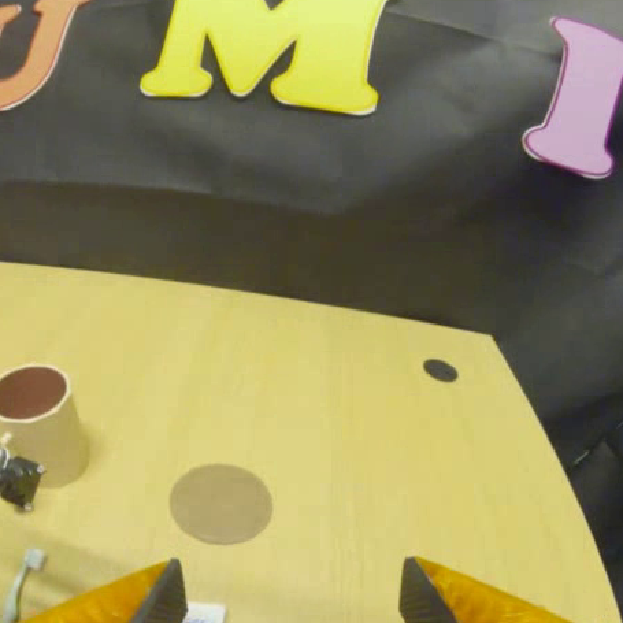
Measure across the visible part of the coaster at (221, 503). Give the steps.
Actual size ≈ 9.4 cm
Edges: (170, 503), (273, 503)
Size in pixels = 273 - 170 = 103 px
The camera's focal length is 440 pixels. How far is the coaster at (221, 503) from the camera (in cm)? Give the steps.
Distance = focal length * actual size / size in pixels = 440 * 9.4 / 103 = 40.2 cm
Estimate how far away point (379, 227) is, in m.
0.642
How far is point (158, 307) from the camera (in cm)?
66.8
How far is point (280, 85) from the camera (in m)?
0.503
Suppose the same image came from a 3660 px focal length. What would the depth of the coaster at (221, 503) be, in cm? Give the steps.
Distance = focal length * actual size / size in pixels = 3660 * 9.4 / 103 = 334.0 cm
